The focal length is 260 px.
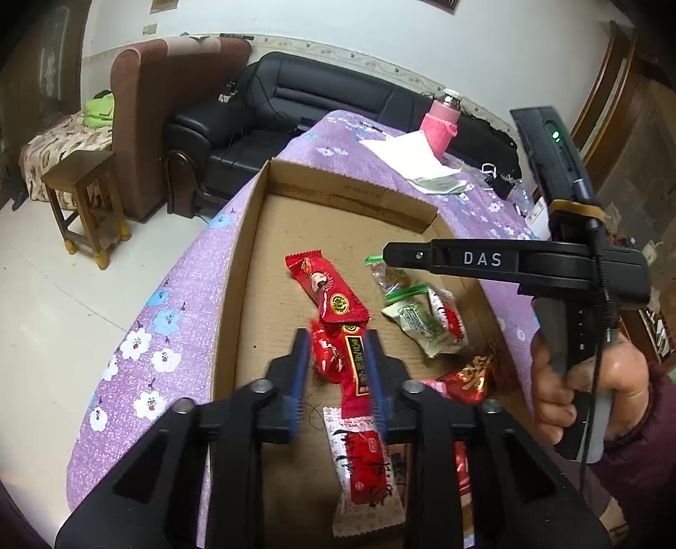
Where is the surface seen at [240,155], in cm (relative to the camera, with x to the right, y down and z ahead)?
(-42.0, -53.8, 102.0)

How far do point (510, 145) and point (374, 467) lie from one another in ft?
6.362

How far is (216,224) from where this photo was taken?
212 mm

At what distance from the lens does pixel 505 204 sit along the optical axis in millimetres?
567

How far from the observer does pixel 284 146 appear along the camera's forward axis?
1.178 meters

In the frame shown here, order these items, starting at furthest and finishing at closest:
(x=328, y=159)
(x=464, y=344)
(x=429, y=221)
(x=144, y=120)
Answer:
(x=144, y=120)
(x=328, y=159)
(x=429, y=221)
(x=464, y=344)

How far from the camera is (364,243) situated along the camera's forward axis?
0.821ft

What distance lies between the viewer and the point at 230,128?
102.7 centimetres

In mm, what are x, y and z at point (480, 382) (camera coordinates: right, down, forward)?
(105, 77, 156)

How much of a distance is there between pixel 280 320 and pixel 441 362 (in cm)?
12.7

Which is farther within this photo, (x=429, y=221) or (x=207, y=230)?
(x=429, y=221)

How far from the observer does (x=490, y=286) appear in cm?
29.1

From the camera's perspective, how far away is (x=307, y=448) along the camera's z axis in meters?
0.118

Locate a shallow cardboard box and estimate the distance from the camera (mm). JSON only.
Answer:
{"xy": [338, 194], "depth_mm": 262}

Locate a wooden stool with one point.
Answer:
(87, 203)

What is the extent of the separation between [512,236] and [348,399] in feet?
1.542

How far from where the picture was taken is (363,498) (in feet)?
0.306

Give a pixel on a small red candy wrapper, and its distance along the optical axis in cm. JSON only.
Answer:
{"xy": [325, 355], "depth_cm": 14.2}

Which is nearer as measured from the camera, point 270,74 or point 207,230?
point 207,230

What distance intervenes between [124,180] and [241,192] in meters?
1.154
